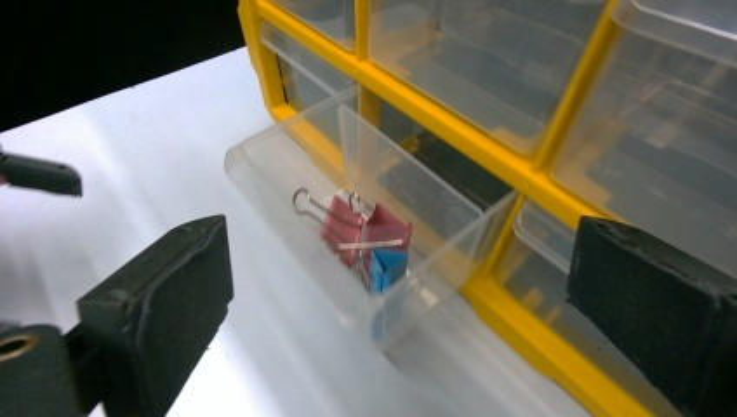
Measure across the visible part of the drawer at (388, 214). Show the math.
Actual size ~ 13.4 cm
Edge pixels: (302, 113), (453, 291)
Apparent size = sqrt((453 - 302)**2 + (291 - 113)**2) = 233 px
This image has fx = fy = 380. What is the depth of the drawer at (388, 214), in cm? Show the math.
Depth = focal length * actual size / apparent size = 380 * 13.4 / 233 = 21.9 cm
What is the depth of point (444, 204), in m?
0.196
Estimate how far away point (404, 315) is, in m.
0.190
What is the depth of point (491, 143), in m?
0.179
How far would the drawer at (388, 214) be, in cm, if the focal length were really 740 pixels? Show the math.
Depth = focal length * actual size / apparent size = 740 * 13.4 / 233 = 42.6 cm
